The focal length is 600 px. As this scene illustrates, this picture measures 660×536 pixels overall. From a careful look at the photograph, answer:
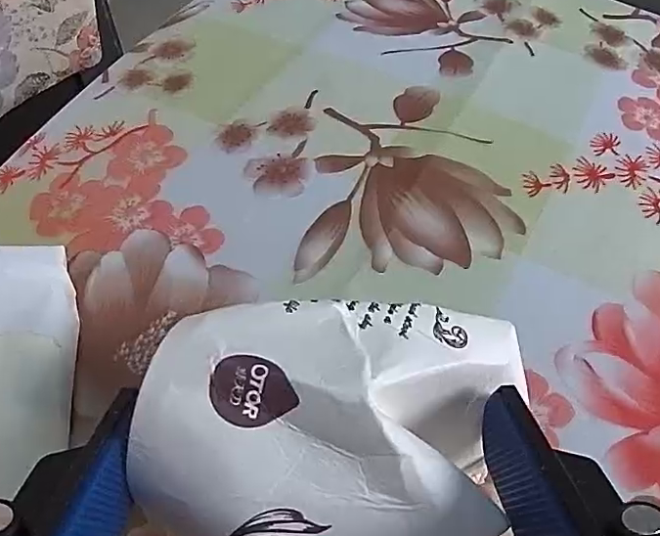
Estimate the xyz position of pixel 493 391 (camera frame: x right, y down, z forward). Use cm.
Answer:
(3.2, 2.5, 11.5)

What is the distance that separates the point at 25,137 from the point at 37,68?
80 millimetres

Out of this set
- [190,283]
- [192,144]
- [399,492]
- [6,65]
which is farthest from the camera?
[6,65]

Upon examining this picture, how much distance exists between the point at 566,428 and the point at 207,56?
19.8 cm

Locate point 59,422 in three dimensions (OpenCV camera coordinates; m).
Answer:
(-0.067, 0.039, 0.136)

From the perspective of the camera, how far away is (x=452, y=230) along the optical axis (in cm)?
18.2

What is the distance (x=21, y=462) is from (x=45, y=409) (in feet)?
0.050

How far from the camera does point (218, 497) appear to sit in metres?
0.090

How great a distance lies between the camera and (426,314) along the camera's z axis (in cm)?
11.3

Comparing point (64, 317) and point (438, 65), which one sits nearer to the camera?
point (64, 317)

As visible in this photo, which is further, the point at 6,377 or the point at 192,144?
the point at 192,144

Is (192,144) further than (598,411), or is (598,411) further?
(192,144)

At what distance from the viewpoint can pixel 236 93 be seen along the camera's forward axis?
225 mm

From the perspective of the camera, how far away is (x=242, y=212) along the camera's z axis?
0.626ft

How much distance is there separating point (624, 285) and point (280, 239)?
0.350 feet

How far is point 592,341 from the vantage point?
0.158 metres

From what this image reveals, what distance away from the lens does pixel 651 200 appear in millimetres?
186

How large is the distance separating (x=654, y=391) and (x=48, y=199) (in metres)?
0.207

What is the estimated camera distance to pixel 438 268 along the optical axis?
175mm

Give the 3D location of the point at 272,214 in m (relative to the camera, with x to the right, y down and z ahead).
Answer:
(-0.018, -0.017, 0.189)

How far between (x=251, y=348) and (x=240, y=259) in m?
0.082

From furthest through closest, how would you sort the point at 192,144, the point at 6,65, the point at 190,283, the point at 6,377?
the point at 6,65 > the point at 192,144 > the point at 190,283 > the point at 6,377

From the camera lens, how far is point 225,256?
18.1 centimetres
